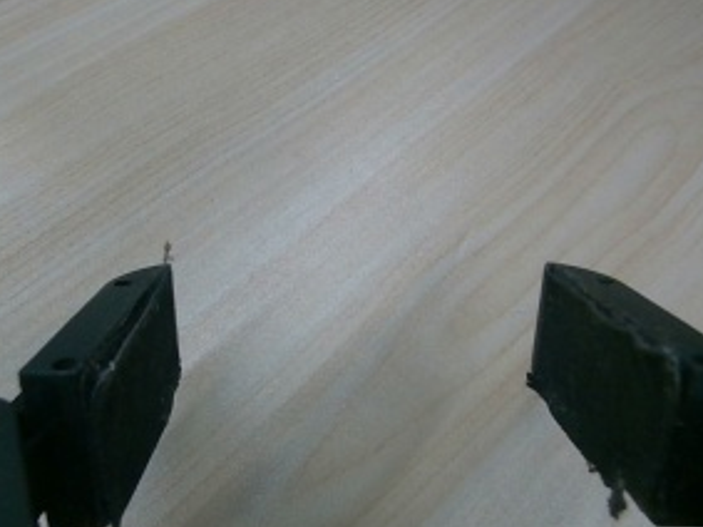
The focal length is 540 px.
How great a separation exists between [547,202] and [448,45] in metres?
0.061

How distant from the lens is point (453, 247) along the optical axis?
0.141 meters

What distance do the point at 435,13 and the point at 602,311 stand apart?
133 millimetres

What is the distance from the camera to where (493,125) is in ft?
0.528

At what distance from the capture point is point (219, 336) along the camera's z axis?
0.397ft

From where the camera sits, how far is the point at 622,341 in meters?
0.076

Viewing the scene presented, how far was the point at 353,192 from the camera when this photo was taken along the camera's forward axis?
14.4cm

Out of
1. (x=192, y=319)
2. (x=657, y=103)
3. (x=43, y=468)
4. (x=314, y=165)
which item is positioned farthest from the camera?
(x=657, y=103)

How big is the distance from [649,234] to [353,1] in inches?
4.50

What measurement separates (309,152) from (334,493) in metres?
0.086

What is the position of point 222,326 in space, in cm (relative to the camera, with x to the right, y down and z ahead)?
(-3.0, 1.5, 12.2)

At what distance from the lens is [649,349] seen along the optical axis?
0.234ft

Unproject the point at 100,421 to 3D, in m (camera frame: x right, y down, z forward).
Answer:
(-0.030, 0.019, 0.063)

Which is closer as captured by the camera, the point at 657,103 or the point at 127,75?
the point at 127,75

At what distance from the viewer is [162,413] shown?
8.5 centimetres

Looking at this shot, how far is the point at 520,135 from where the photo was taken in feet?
0.528

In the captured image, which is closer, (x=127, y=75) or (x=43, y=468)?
(x=43, y=468)

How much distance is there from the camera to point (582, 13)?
7.46 inches

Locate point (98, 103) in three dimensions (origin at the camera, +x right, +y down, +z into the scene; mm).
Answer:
(-70, -44, 144)

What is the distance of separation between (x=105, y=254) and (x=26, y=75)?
0.063 metres

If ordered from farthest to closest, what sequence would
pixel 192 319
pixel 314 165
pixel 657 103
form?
pixel 657 103 → pixel 314 165 → pixel 192 319

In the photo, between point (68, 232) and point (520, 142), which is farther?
point (520, 142)
